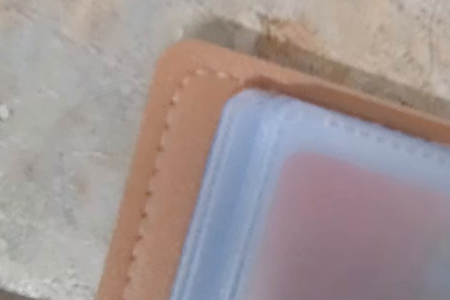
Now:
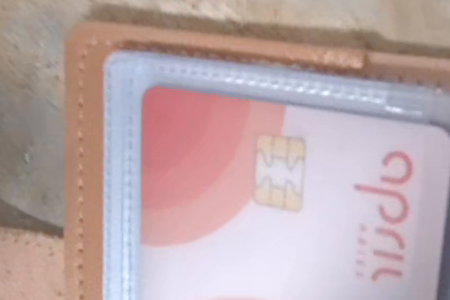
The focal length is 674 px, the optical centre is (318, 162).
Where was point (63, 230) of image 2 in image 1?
moved
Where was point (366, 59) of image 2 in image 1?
moved
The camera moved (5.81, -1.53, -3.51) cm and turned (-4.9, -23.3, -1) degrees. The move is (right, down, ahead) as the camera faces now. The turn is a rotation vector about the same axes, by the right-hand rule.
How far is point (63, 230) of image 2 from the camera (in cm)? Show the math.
In image 1: it moved, so can't triangulate
Estimated depth ≈ 14.1 cm
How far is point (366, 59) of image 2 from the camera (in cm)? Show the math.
In image 1: it moved, so can't triangulate
Estimated depth ≈ 10.9 cm
